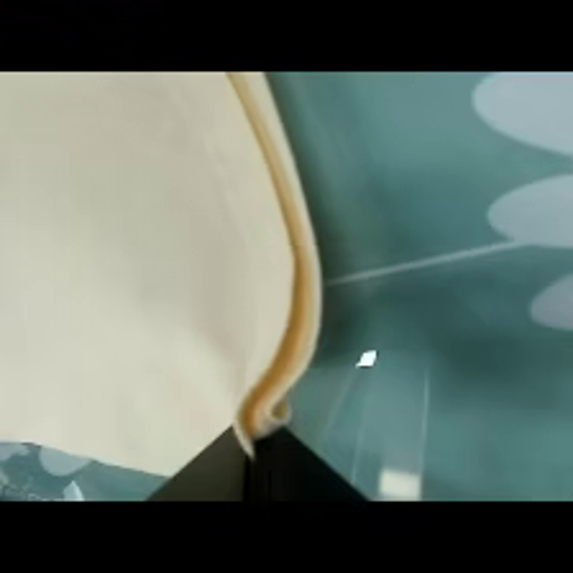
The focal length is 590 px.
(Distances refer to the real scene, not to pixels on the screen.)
Straight-line distance, the point at (231, 482) to the point at (295, 461): 0.02 m.
The point at (295, 461) lies at roughly 0.15 m from the camera.
The point at (203, 461) has a depth from the camera of 0.15 m.
From where the picture was taken, the point at (231, 482) is about 0.14 m away.
